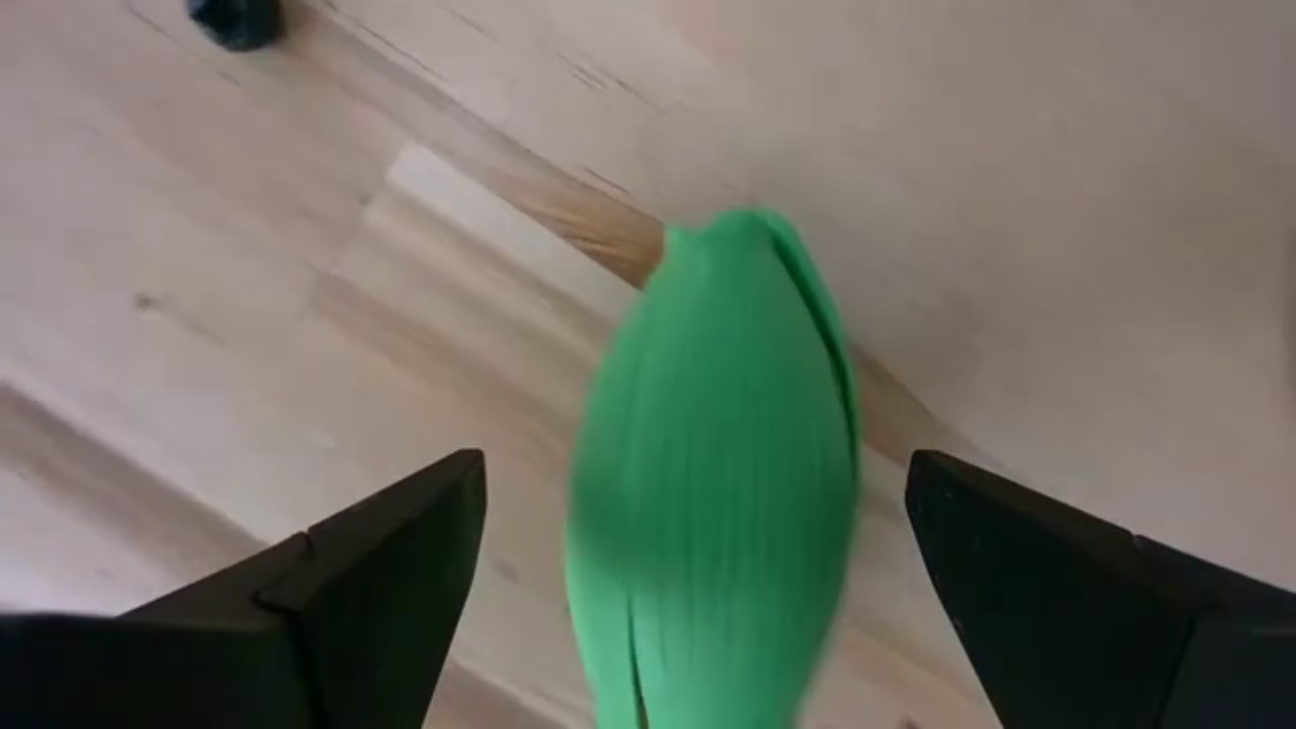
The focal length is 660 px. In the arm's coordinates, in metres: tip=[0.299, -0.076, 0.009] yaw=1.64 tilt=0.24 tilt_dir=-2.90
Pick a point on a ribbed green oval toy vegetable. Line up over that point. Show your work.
Ribbed green oval toy vegetable: pixel (717, 452)
Where the gripper would land: (712, 484)
Error right in the picture: about 0.000 m
Error up in the picture: about 0.007 m
Picture right, in the arm's axes = (cos(yaw), sin(yaw)) = (cos(1.64), sin(1.64)) = (-0.069, 0.998)
Picture up, in the arm's axes = (-sin(yaw), cos(yaw)) = (-0.998, -0.069)
Move = error right * picture right + error up * picture up = 0.000 * (-0.069, 0.998) + 0.007 * (-0.998, -0.069) = (-0.007, 0.000) m
Goal = tip + move = (0.299, -0.076) + (-0.007, 0.000) = (0.292, -0.076) m
Distance to move = sqrt((-0.007)^2 + 0.000^2) = 0.007 m
Lined up before the move (within 0.02 m)? 0.007 < 0.02, so yes
